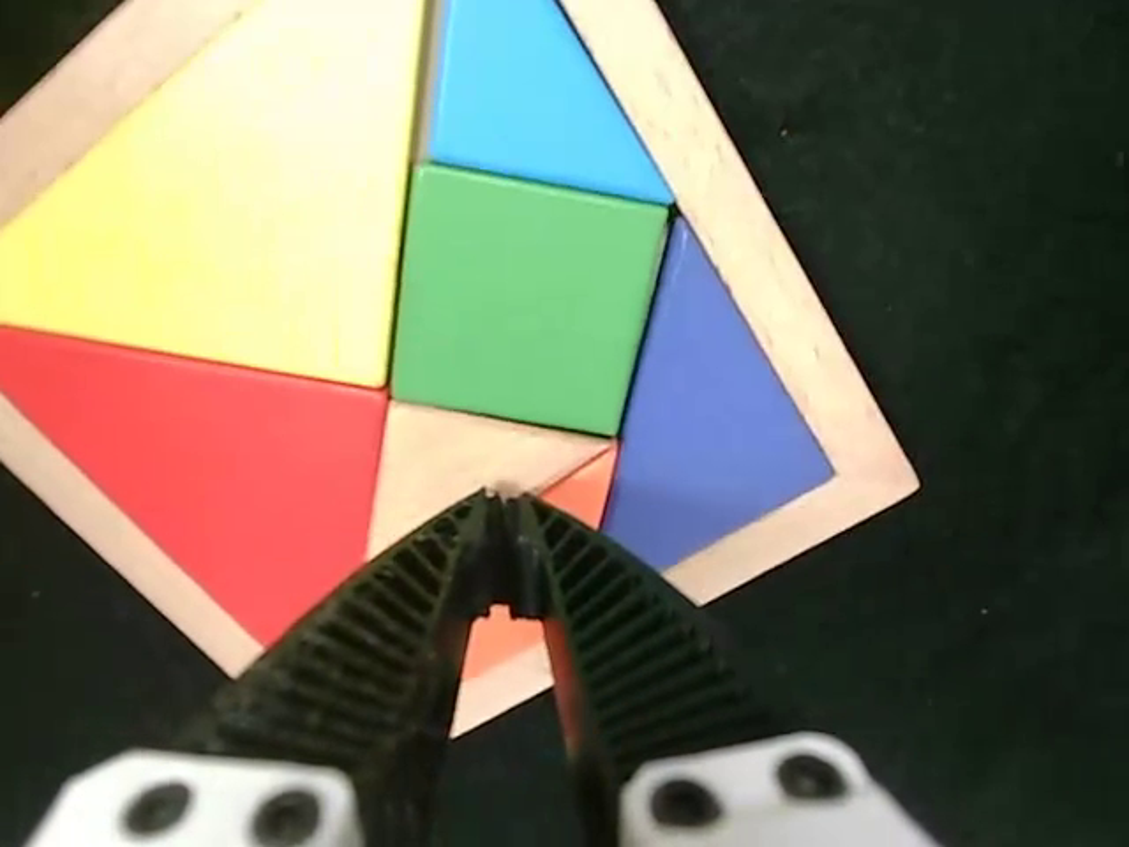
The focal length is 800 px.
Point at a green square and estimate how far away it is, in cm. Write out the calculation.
Position in the image: (526, 277)
Edges: (400, 279), (644, 322)
Size in pixels = √((644 - 400)² + (322 - 279)²) = 248 px
Physical size ≈ 3.6 cm
Depth = focal length × physical size / size in pixels = 800 × 3.6 / 248 = 11.6 cm
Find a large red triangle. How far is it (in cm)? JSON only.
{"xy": [244, 468], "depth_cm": 13.1}
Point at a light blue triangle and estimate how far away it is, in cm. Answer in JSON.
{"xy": [526, 110], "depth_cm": 11.0}
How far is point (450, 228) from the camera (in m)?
0.11
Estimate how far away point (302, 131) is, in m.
0.11
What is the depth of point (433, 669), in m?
0.10
